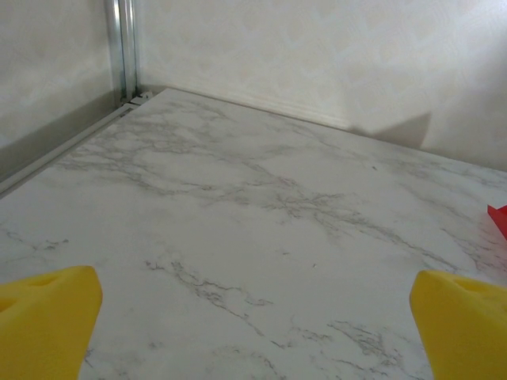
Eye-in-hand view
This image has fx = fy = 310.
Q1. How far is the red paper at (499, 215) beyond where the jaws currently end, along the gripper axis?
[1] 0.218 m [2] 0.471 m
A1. 1

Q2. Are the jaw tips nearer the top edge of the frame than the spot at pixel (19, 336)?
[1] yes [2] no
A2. 1

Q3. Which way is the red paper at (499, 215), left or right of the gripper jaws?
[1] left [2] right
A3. 2

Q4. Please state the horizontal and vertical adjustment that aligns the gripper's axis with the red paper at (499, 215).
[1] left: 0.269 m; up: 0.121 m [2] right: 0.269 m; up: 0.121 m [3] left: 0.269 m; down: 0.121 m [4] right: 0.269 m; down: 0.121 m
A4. 4

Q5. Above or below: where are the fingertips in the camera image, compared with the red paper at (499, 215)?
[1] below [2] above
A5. 1

